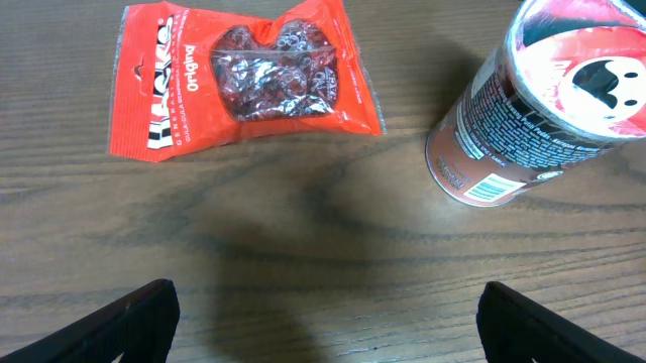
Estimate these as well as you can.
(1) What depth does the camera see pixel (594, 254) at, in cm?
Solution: Approx. 19.8 centimeters
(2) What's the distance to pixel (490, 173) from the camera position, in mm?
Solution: Approx. 167 millimeters
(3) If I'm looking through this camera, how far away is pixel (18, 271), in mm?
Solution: Approx. 185 millimeters
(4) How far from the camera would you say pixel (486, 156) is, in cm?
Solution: Approx. 16.0 centimeters
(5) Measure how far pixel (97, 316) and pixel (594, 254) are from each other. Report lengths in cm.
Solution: Approx. 25.0 centimeters
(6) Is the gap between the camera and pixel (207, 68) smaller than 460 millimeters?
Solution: Yep
